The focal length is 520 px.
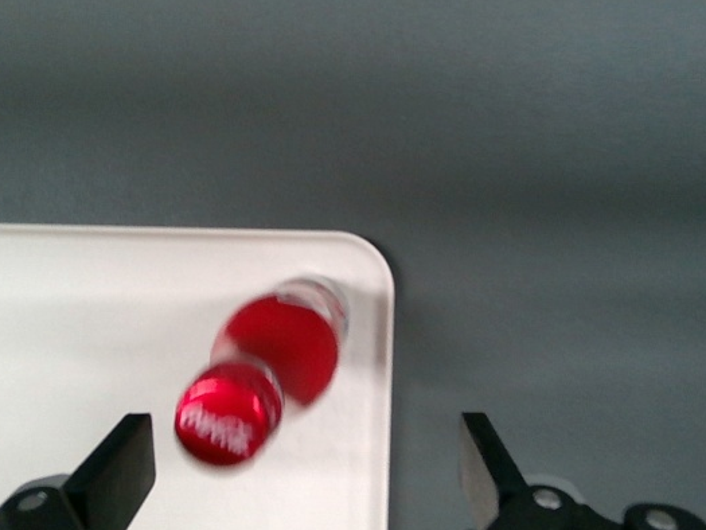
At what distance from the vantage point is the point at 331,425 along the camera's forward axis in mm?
325

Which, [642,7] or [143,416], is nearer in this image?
[143,416]

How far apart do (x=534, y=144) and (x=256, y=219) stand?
176 millimetres

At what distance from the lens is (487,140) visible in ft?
1.038

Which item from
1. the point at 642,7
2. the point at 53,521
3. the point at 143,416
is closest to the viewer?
the point at 53,521

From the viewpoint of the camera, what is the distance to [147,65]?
31.1 centimetres

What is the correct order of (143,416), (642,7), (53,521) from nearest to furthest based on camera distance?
1. (53,521)
2. (143,416)
3. (642,7)

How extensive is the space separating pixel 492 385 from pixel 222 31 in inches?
10.83

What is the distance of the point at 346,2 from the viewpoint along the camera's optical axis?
31.1cm

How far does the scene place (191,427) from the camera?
0.163 meters

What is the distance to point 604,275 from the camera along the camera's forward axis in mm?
322

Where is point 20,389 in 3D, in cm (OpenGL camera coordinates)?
(-21.0, -7.9, -32.1)

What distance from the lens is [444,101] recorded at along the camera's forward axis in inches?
12.39

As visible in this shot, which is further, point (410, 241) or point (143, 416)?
point (410, 241)

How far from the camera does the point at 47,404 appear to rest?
321mm

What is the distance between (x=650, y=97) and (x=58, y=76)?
36.6 cm

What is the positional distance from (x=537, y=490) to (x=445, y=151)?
246 millimetres

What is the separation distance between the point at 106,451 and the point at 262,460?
0.739 feet

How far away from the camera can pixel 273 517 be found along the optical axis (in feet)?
1.078

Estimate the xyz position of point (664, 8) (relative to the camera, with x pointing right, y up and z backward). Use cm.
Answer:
(18.9, 15.5, -31.3)

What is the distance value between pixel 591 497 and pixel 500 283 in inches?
5.71

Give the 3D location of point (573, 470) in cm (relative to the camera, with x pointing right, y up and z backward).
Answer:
(13.6, -12.7, -32.9)
